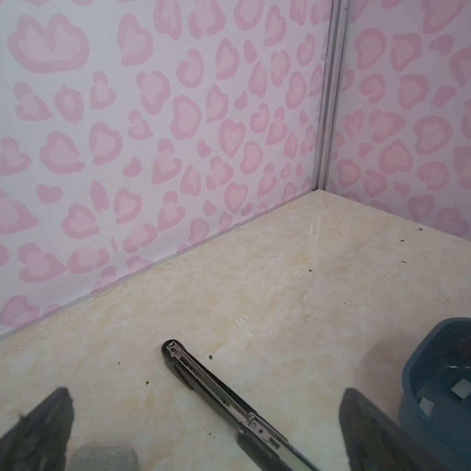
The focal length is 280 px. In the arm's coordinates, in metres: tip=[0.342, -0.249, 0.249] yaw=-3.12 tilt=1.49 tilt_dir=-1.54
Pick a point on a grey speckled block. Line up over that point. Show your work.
Grey speckled block: pixel (104, 467)
Spot straight below the gripper: below the picture
Gap right in the picture ≈ -0.113 m
Gap up in the picture ≈ 0.069 m
Picture right, in the arm's axes = (cos(yaw), sin(yaw)) = (cos(-3.12), sin(-3.12)) = (-1.000, -0.022)
Picture up, in the arm's axes = (-sin(yaw), cos(yaw)) = (0.022, -1.000)
Move = gap right × picture right + gap up × picture up = -0.113 × (-1.000, -0.022) + 0.069 × (0.022, -1.000) = (0.115, -0.067) m
New position = tip + move = (0.342, -0.249) + (0.115, -0.067) = (0.457, -0.316) m
Distance to move = √(0.115² + (-0.067)²) = 0.133 m
Lined up already (within 0.02 m)? 0.133 ≥ 0.02, so no
